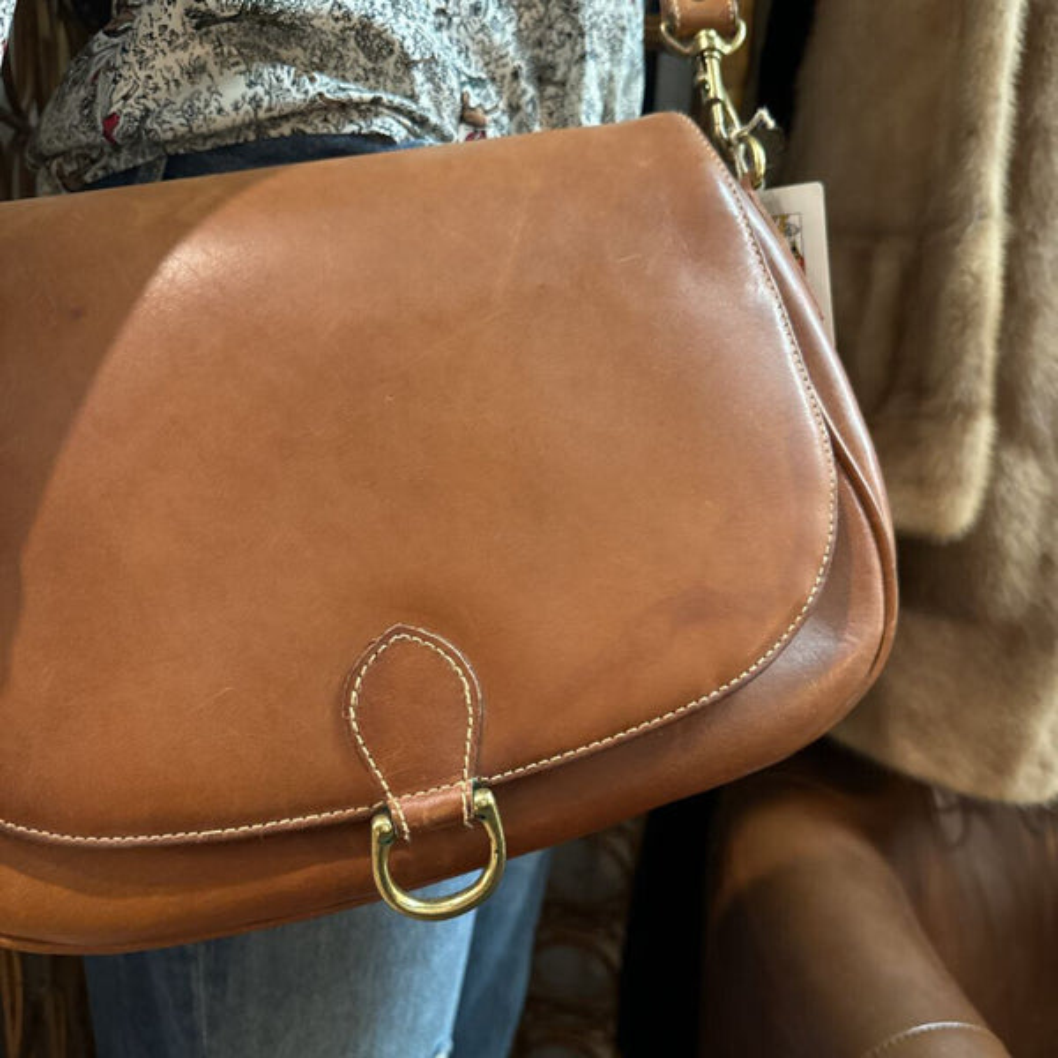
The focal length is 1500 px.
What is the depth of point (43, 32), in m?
0.54
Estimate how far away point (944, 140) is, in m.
0.51
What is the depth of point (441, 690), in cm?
41.1
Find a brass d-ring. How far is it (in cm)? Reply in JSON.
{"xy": [445, 901], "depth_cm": 40.9}
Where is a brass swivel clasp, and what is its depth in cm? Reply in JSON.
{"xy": [722, 103], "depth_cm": 50.0}
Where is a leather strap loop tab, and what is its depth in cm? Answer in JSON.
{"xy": [417, 727], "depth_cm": 41.0}
